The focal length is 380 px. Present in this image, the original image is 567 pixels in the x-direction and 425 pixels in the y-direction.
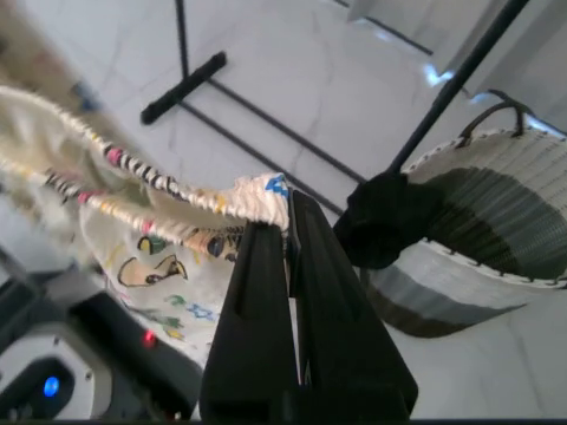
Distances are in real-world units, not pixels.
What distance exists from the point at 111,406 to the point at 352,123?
113.8 centimetres

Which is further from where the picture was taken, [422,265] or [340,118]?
[340,118]

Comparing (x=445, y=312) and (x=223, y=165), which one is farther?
(x=223, y=165)

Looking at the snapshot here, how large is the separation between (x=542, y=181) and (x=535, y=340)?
1.561ft

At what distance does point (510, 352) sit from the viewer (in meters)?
1.060

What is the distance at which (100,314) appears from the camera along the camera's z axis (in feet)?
2.264

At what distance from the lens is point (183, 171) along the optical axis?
1.141 meters

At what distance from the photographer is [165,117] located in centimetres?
122.2

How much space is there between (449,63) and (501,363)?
104.5cm

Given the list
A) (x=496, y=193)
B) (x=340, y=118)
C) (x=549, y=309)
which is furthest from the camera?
(x=340, y=118)

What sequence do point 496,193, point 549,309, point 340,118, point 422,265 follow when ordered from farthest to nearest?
point 340,118, point 549,309, point 496,193, point 422,265

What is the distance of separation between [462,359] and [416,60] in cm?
110.3

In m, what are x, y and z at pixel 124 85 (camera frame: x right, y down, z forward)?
(-0.539, -0.431, 1.253)

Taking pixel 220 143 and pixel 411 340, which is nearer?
pixel 411 340

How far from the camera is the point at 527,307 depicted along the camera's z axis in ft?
3.698

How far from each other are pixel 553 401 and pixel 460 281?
0.624 m

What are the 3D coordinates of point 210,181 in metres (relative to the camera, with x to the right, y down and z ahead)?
(-0.220, -0.094, 1.142)

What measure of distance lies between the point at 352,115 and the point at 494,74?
0.530m

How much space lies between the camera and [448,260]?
64.9cm

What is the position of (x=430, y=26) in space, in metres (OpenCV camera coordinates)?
(0.554, -0.706, 1.490)

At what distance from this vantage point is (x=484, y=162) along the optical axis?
89.6 cm

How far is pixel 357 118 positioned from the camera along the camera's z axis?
1354 millimetres

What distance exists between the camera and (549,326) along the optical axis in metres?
1.114
